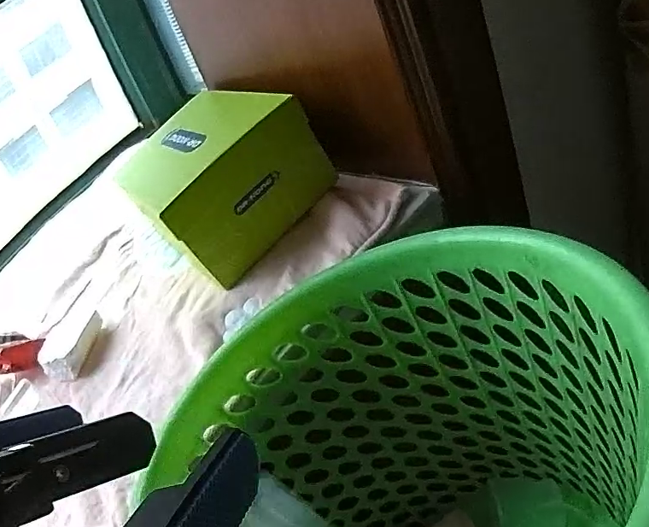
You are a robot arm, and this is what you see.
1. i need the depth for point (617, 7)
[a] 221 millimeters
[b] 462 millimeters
b
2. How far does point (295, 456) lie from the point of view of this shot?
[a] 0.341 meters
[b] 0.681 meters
a
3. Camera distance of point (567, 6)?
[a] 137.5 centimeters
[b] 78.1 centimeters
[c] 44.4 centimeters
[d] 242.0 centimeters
c
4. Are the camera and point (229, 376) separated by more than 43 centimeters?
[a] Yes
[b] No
b
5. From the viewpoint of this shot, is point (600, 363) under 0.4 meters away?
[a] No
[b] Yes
b
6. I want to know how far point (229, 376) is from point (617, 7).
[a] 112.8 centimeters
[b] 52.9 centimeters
b
